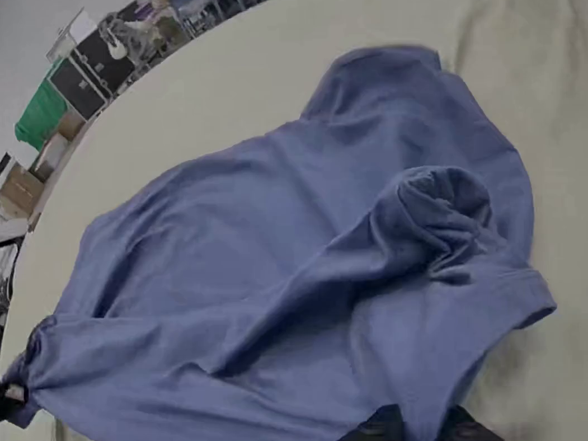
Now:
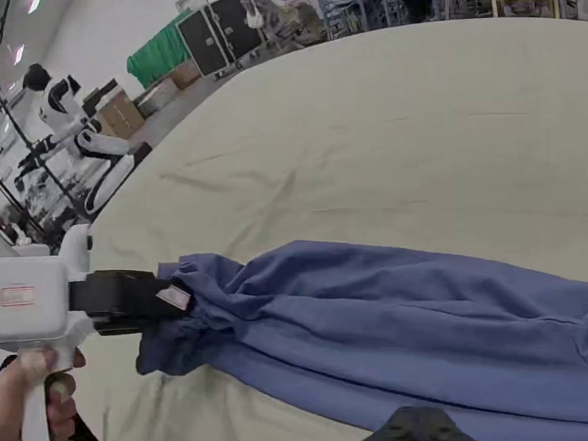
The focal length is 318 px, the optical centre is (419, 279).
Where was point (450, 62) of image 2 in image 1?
[235, 53]
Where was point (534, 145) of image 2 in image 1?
[262, 126]
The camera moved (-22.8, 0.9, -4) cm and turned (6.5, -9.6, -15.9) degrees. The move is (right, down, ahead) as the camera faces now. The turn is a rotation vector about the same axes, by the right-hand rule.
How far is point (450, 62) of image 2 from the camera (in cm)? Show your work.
Match in image 1: (235, 53)
Lens distortion: too large to triangulate
Estimated depth ≈ 61.6 cm
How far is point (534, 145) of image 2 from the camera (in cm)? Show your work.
Match in image 1: (262, 126)
Lens distortion: too large to triangulate
Estimated depth ≈ 38.8 cm
